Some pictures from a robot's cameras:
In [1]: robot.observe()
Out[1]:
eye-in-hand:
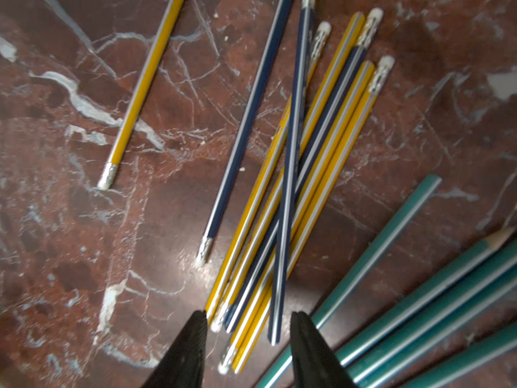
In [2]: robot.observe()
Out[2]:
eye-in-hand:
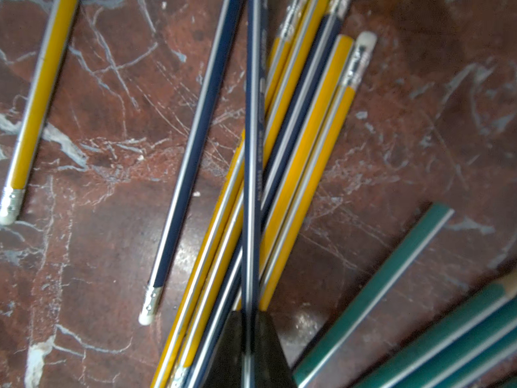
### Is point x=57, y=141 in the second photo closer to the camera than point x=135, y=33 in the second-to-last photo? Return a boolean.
true

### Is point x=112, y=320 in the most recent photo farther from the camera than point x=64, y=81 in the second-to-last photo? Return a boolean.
false

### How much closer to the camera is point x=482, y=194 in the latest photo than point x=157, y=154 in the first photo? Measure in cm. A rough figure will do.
5 cm

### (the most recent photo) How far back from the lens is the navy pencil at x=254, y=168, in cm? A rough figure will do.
about 8 cm

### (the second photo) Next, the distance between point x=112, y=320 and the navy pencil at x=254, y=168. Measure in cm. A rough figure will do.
about 11 cm

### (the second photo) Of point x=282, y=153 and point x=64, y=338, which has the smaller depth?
point x=282, y=153

